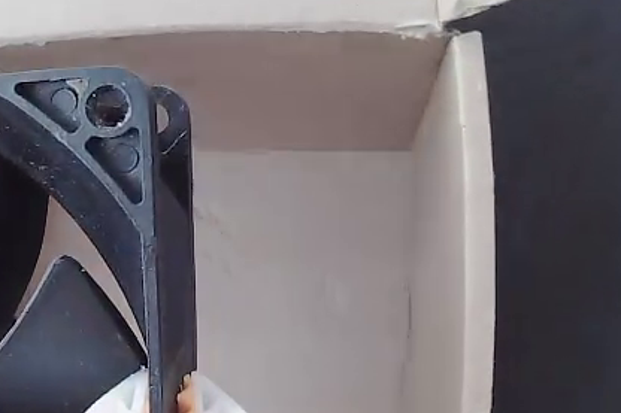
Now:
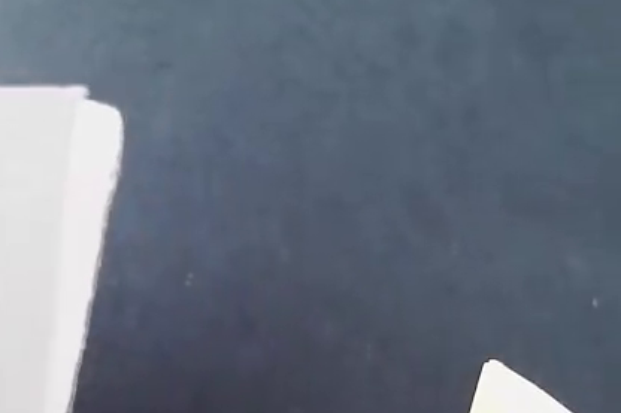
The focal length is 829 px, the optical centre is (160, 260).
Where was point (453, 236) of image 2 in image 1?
out of view
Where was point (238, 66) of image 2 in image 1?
out of view
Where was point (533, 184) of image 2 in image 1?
out of view
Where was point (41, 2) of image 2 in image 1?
out of view
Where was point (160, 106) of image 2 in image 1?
out of view
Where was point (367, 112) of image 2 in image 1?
out of view
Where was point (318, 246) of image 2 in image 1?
out of view
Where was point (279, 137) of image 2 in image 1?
out of view
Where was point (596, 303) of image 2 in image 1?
out of view
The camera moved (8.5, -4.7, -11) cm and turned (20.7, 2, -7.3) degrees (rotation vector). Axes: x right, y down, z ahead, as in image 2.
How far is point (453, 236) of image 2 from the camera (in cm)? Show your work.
In image 1: out of view, so can't triangulate
Depth by eye ~ 37.4 cm
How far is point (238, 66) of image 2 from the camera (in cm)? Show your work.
In image 1: out of view, so can't triangulate
Depth by eye ~ 44.5 cm
